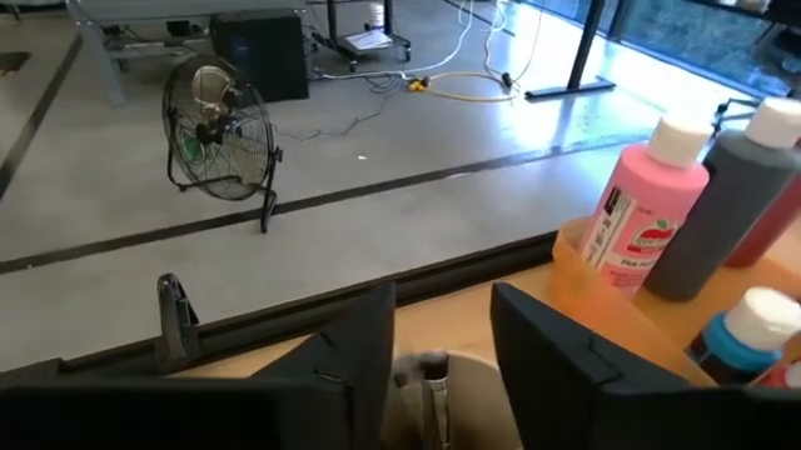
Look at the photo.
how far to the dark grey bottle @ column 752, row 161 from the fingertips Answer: About 265 mm
